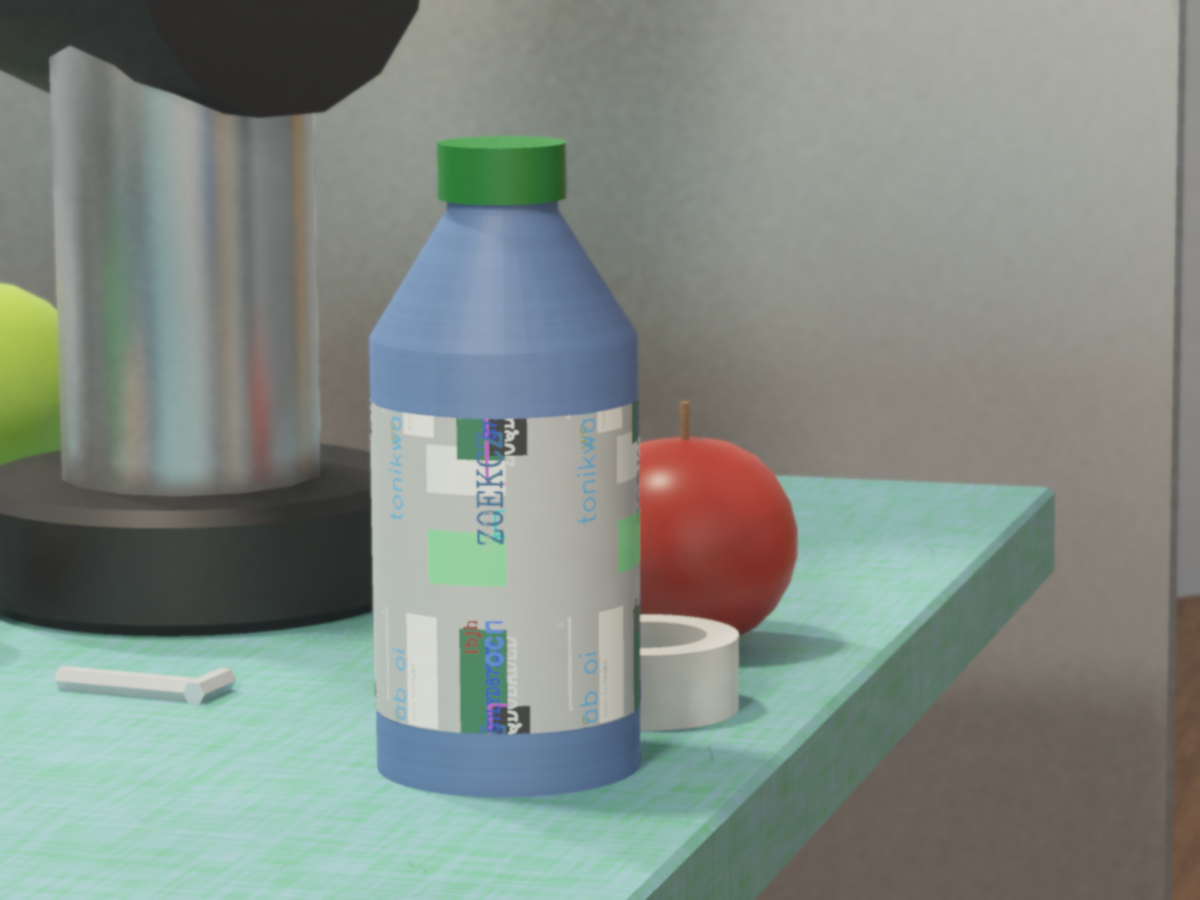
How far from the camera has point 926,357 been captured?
1.53 metres

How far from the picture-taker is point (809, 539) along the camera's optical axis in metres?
1.24

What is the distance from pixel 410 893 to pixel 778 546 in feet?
0.80

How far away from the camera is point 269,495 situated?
1.12 m

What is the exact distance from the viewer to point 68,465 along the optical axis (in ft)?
3.76

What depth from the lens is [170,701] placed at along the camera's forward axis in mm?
1032

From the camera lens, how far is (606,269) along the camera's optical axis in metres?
1.56

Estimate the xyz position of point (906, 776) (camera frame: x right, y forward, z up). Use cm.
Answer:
(11.8, 155.6, -12.5)

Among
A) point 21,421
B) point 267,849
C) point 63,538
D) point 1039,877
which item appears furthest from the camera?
point 1039,877

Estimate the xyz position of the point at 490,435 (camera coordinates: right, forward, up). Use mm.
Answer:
(-25, 920, 3)

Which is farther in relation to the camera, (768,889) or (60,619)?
(768,889)

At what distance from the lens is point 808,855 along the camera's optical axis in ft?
5.16

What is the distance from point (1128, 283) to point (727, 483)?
1.536 ft

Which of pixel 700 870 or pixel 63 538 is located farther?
pixel 63 538

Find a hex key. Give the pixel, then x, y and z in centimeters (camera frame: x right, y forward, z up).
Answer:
[146, 684], at (-11.6, 103.4, -6.0)

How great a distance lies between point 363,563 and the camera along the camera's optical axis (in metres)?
1.13

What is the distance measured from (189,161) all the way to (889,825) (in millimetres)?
552

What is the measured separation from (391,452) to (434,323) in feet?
0.11
